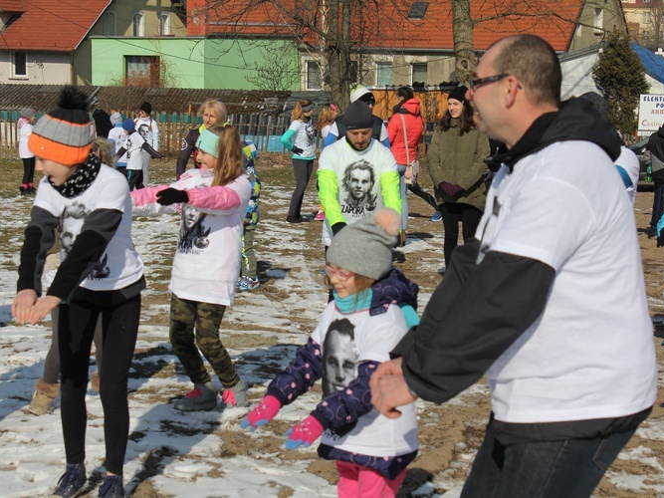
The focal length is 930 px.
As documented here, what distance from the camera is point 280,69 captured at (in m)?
42.5

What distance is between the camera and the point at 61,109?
4.51 meters

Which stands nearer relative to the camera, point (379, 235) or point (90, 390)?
point (379, 235)

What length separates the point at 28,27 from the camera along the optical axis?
49653 millimetres

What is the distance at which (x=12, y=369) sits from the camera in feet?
22.6

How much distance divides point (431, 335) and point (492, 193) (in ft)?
2.13

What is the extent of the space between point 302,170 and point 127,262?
10.7 meters

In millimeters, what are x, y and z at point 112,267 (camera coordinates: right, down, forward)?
(-1075, 90, 4566)

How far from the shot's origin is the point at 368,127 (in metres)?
7.17

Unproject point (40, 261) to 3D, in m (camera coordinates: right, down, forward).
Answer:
(-1.39, 0.06, 4.42)

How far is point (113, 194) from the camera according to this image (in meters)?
4.42

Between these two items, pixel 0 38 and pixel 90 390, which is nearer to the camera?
pixel 90 390

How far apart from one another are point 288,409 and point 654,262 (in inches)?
329

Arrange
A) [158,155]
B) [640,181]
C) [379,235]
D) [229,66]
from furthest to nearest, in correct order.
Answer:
[229,66], [640,181], [158,155], [379,235]

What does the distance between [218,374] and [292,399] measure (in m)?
2.42

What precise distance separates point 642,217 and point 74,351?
15.4 metres

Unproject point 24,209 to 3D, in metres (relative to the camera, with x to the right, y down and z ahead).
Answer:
(-5.41, -0.69, 16.35)

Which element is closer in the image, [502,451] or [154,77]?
[502,451]

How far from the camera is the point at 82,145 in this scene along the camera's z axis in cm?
443

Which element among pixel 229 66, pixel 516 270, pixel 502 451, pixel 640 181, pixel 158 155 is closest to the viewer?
pixel 516 270

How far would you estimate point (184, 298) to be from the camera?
574cm

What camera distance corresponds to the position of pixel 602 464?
262 cm

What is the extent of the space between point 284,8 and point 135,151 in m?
6.86
